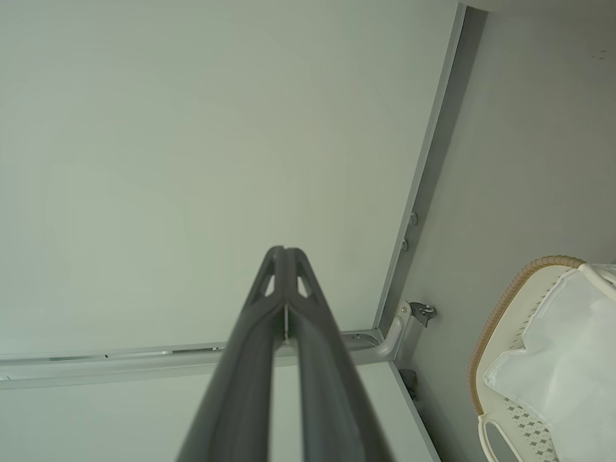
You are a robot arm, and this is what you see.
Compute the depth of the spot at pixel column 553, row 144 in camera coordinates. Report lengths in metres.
Estimated at 0.527 metres.
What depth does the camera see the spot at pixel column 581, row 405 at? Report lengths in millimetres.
I'd say 436 millimetres.
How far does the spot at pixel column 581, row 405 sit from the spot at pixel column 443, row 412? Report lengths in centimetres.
My estimate is 45.3 centimetres.
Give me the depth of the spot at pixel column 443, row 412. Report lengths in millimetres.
The depth is 826 millimetres.
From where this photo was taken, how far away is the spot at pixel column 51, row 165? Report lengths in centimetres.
It's 59.0 centimetres away.
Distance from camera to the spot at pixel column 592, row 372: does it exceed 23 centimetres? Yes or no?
Yes
